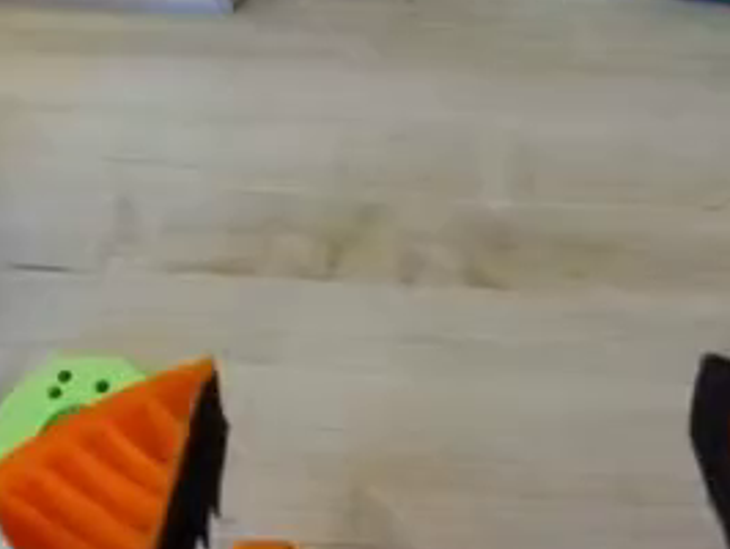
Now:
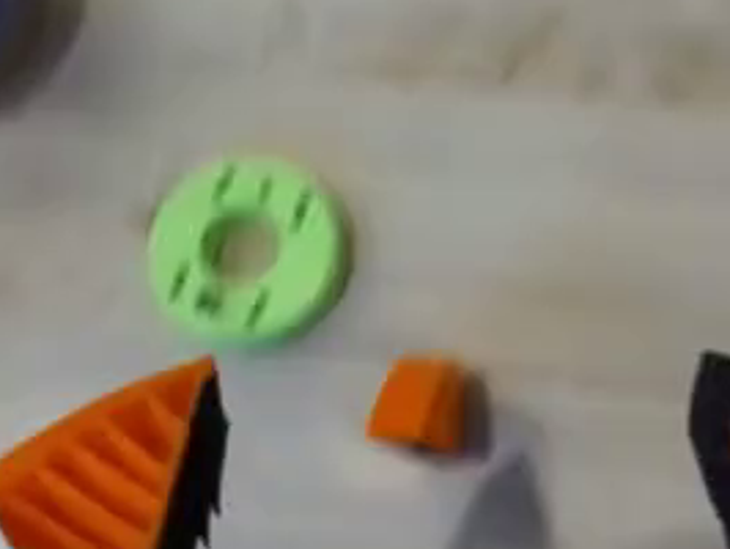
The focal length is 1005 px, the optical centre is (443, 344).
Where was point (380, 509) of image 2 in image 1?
out of view
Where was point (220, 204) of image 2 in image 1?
[56, 405]
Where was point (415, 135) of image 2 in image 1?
[247, 327]
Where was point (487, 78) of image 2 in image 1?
[312, 272]
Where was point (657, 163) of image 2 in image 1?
[471, 342]
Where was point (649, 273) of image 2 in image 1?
[471, 441]
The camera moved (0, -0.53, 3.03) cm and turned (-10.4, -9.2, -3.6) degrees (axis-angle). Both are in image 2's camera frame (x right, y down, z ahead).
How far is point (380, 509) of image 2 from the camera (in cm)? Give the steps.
Same point in image 1: out of view, so can't triangulate
Estimated depth ≈ 42.6 cm
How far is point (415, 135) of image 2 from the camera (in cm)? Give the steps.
Same point in image 1: (247, 327)
Lens distortion: small
Without the rotation = (247, 327) rotated by (10.4, 9.2, 3.6) degrees = (416, 136)
Shift in x = 416 - 415 = 1 px, too small to triangulate
Estimated depth ≈ 46.1 cm
